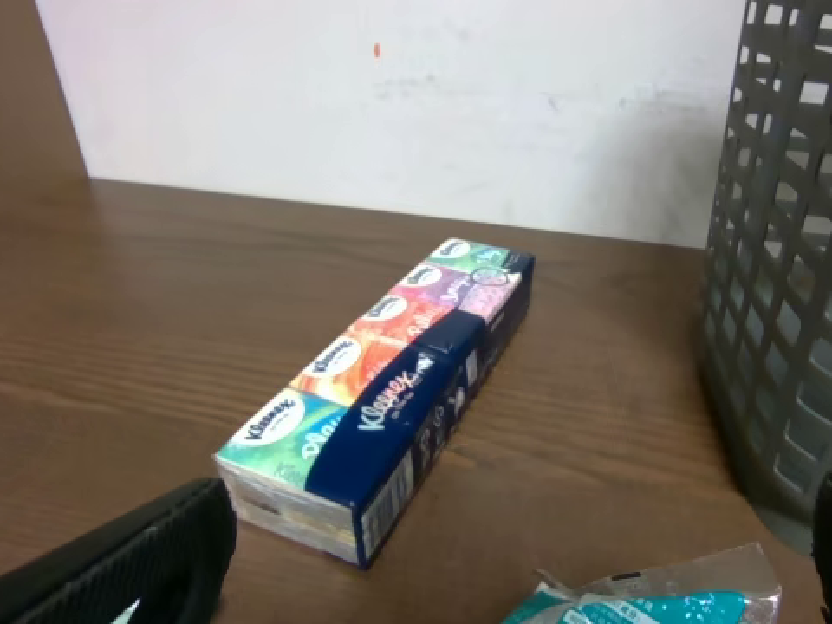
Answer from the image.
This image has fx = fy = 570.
fingertip plane to the tissue box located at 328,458 = 126 millimetres
fingertip distance (the pale green packet located at 716,590) = 125 millimetres
the tissue box L/R of the fingertips = left
